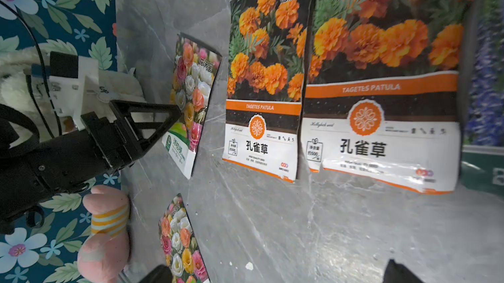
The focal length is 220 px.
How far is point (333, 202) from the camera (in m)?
0.187
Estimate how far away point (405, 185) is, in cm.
15.2
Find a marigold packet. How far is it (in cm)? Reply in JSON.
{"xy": [380, 126], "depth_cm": 16.0}
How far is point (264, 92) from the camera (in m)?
0.236
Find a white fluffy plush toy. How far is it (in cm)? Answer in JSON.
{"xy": [9, 70], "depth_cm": 29.1}
